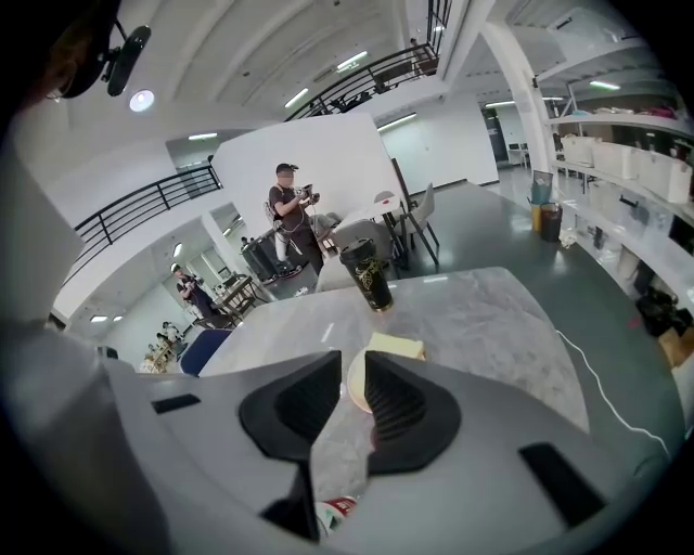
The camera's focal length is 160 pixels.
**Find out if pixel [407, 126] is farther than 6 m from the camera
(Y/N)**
N

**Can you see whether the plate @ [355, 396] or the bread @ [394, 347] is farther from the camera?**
The bread is more distant.

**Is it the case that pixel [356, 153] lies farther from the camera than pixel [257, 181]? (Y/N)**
N

